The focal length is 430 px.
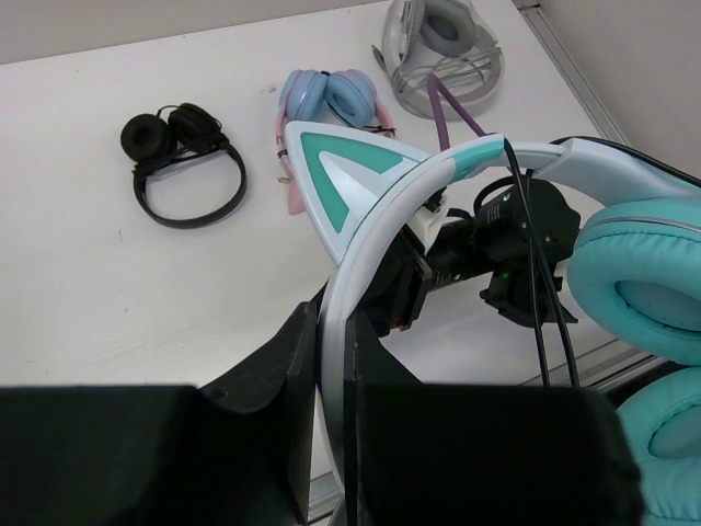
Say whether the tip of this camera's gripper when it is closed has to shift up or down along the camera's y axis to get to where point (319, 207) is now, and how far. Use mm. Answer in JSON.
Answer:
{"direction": "up", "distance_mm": 37}

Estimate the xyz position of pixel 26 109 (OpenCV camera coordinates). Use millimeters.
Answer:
(-462, -225, 607)

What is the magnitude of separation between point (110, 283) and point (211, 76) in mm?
357

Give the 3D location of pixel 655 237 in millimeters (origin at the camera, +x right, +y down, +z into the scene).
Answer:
(116, -11, 162)

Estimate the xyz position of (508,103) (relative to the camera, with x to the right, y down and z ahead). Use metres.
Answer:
(0.277, -0.286, 0.748)

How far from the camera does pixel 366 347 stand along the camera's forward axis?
0.339 feet

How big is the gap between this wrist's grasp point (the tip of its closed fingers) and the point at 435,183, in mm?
60

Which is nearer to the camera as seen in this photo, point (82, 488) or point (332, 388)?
point (82, 488)

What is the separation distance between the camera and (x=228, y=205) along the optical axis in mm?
578

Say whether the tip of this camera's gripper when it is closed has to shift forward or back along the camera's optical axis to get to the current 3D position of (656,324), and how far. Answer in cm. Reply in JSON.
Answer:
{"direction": "forward", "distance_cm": 3.8}

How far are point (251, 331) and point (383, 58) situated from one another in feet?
1.592

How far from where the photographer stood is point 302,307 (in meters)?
0.141

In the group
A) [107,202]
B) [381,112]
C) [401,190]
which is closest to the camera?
[401,190]

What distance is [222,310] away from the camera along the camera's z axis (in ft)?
1.811

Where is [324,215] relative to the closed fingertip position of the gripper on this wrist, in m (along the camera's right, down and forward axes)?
(-0.003, -0.035, 0.001)

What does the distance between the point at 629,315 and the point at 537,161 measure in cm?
8.1

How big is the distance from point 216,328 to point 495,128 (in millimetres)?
548

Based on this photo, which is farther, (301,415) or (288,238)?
(288,238)

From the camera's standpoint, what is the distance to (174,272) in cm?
55.9

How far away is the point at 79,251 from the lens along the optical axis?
0.550m

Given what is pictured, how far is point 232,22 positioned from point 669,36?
0.715 metres

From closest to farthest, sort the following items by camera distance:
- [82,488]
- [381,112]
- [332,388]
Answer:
[82,488] < [332,388] < [381,112]

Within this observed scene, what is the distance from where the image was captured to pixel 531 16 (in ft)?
2.808

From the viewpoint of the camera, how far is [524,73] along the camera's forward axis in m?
0.778

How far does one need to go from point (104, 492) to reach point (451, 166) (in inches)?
5.91

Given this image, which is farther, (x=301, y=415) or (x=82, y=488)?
(x=301, y=415)

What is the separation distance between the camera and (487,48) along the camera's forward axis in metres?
0.715
